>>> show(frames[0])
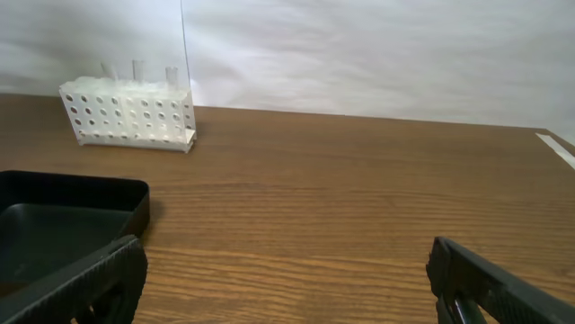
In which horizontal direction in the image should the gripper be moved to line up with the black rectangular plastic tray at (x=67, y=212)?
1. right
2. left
2
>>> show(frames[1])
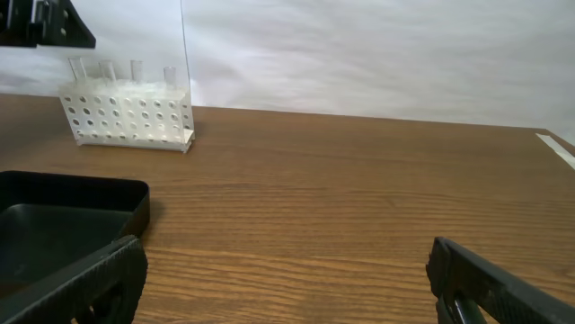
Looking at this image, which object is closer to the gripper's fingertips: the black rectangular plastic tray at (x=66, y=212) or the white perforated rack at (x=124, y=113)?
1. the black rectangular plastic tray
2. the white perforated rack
1
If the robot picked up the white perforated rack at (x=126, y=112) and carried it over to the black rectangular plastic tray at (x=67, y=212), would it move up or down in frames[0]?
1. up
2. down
2
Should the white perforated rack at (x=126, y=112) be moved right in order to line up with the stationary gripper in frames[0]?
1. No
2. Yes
2
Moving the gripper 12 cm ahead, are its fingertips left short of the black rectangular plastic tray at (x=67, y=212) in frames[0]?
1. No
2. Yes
2
